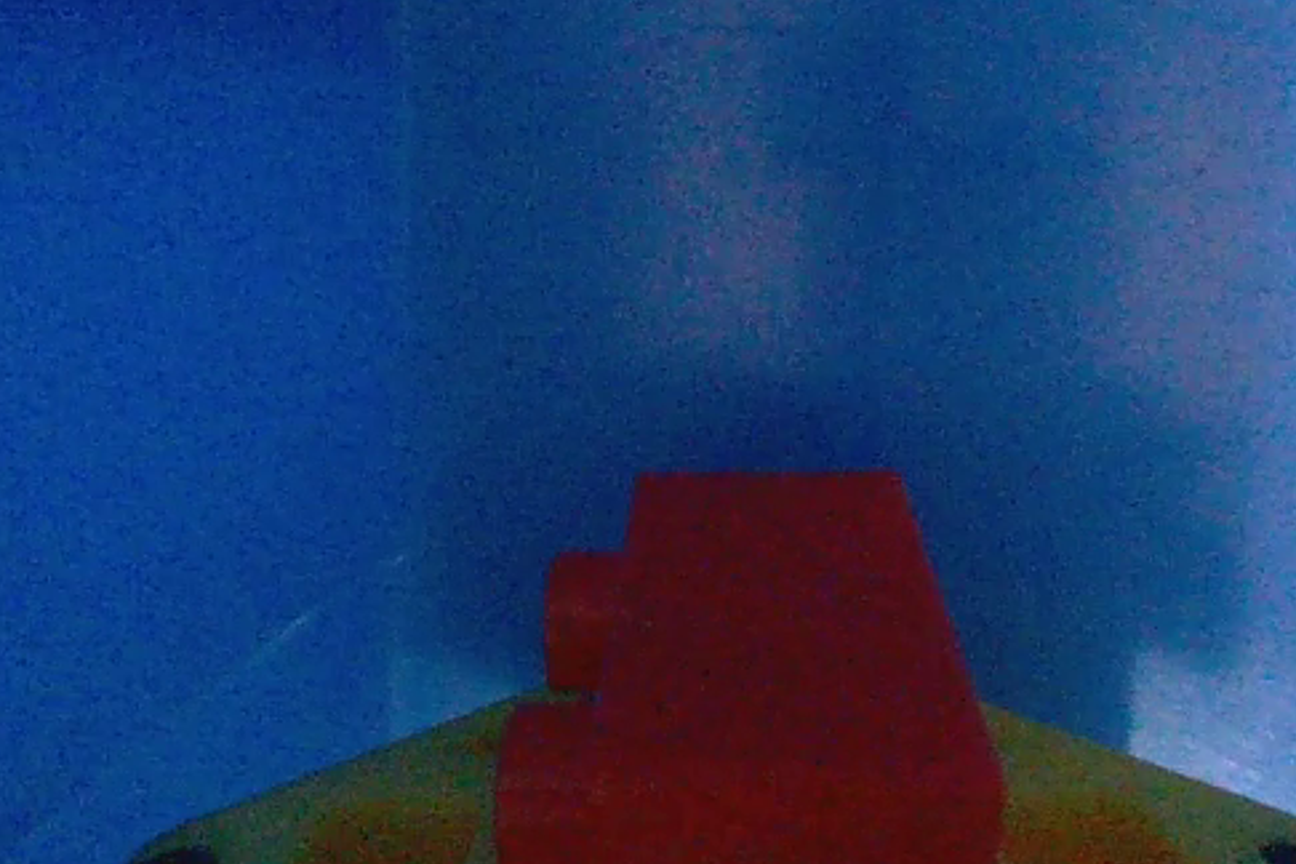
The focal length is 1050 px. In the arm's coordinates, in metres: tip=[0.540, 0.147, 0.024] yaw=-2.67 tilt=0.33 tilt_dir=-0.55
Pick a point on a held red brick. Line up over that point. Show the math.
Held red brick: pixel (764, 713)
Where the gripper would land: (756, 653)
Offset right in the image ≈ 0.008 m
Offset up in the image ≈ 0.021 m, ignoring height (the point only appears below the landing spot because of the viewpoint)
Image right, in the arm's axes = (cos(yaw), sin(yaw)) = (cos(-2.67), sin(-2.67)) = (-0.891, -0.454)
Image up, in the arm's axes = (-sin(yaw), cos(yaw)) = (0.454, -0.891)
Move = offset right × image right + offset up × image up = 0.008 × (-0.891, -0.454) + 0.021 × (0.454, -0.891) = (0.002, -0.022) m
Goal = tip + move = (0.540, 0.147) + (0.002, -0.022) = (0.542, 0.125) m
Distance to move = √(0.002² + (-0.022)²) = 0.022 m
Already lined up (within 0.02 m)? 0.022 ≥ 0.02, so no
